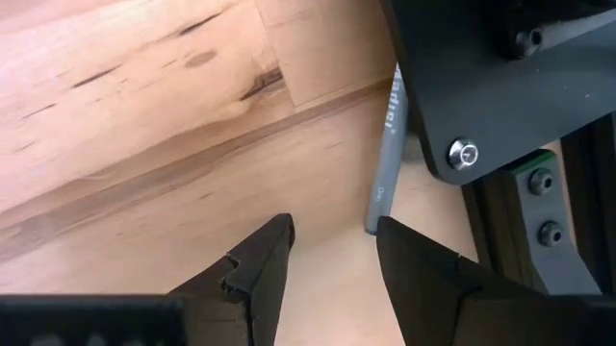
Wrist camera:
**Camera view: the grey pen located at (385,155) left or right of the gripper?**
Right, as far as I can tell.

